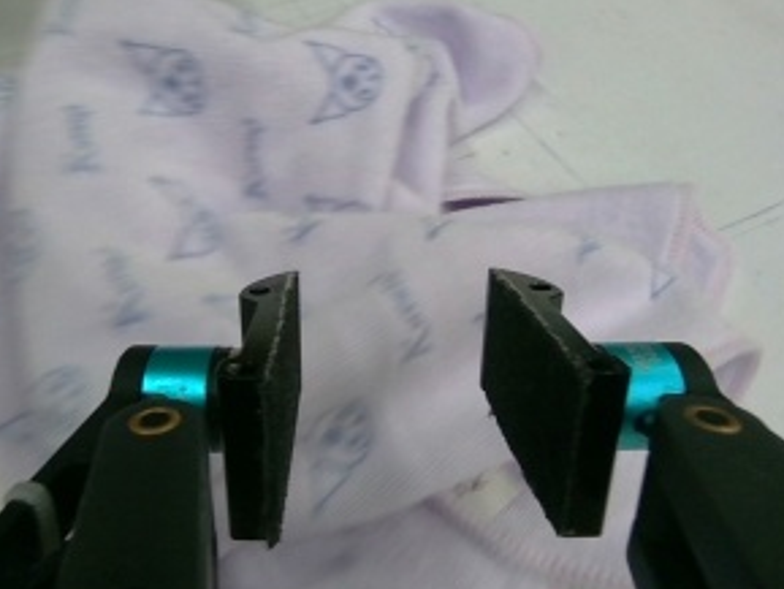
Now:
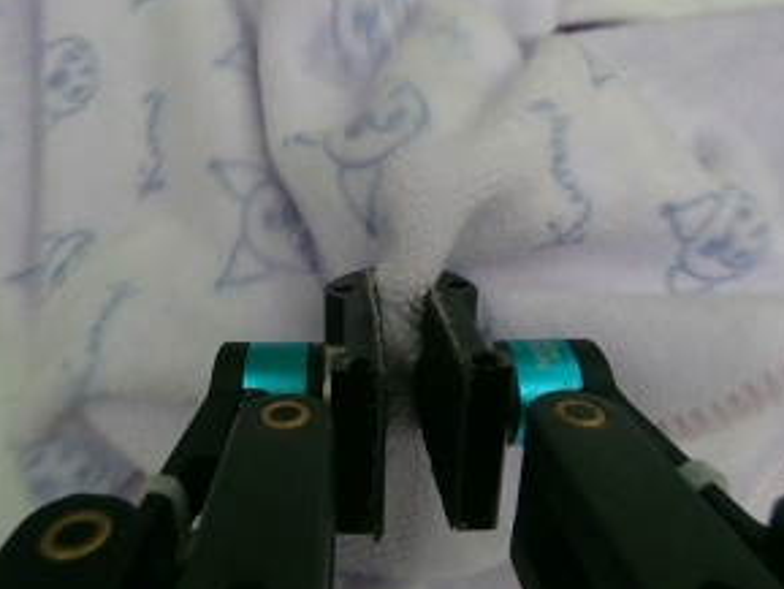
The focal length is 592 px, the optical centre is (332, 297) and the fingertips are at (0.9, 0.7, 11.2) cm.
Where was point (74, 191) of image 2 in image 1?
[50, 336]
